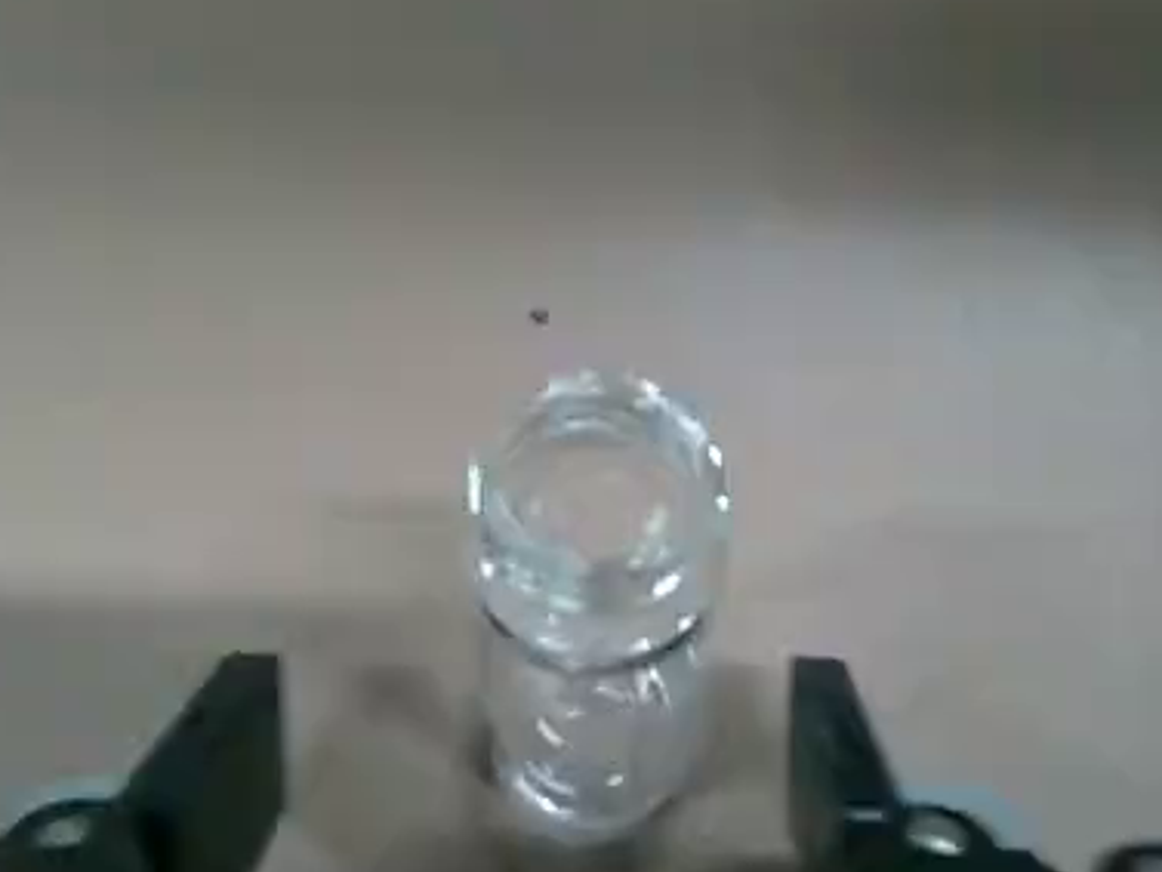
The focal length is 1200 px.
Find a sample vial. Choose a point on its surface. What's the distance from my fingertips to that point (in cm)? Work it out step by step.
Where the fingertips would meet: at (539, 698), depth ≈ 15.6 cm
Sample vial: at (602, 500), depth ≈ 13.9 cm
Ahead = object depth − fingertip depth = 13.9 − 15.6 = -1.7 cm
Right of the fingertips ≈ 0.8 cm
Down from the fingertips ≈ -2.9 cm
Distance = √(ahead² + right² + down²) = √((-1.7)² + 0.8² + (-2.9)²) = 3.5 cm
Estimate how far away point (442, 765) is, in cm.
16.3
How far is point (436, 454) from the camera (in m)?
0.19
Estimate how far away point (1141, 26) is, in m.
0.26
